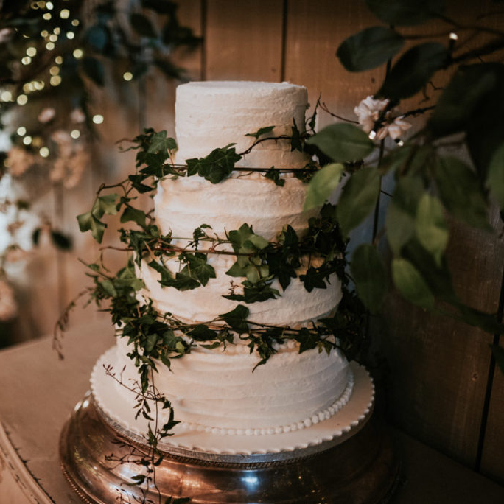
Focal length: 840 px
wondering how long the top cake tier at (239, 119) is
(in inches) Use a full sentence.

Measured along its longest side, the top cake tier at (239, 119) is about 5.8 in.

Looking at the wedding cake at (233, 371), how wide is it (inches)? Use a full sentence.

The wedding cake at (233, 371) is approximately 9.2 in in width.

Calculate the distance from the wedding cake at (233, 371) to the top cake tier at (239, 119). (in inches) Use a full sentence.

The vector from the wedding cake at (233, 371) to the top cake tier at (239, 119) has a length of 11.5 in.

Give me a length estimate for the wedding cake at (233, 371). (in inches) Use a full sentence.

The actual length of the wedding cake at (233, 371) is close to 16.9 in.

